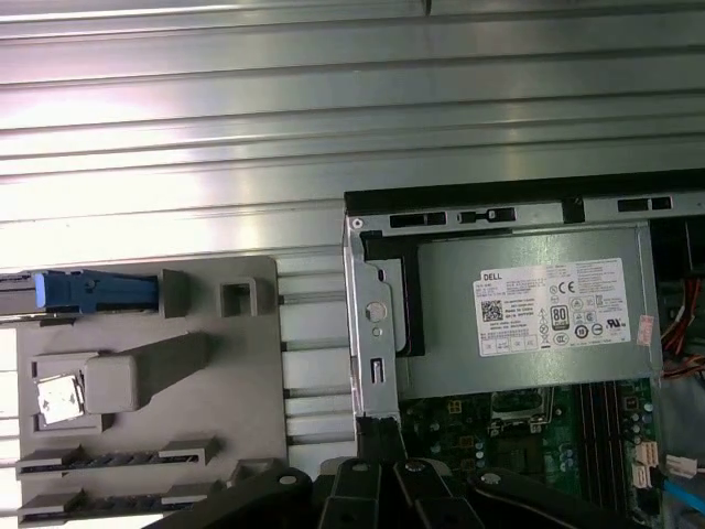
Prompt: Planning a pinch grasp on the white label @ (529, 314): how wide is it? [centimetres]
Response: 4.1 cm

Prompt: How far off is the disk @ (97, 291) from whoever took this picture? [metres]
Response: 0.249 m

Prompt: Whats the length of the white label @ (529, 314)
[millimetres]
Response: 77 mm

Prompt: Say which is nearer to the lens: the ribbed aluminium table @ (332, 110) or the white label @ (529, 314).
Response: The white label

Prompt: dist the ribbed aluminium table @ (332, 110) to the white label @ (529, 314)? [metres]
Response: 0.252 m

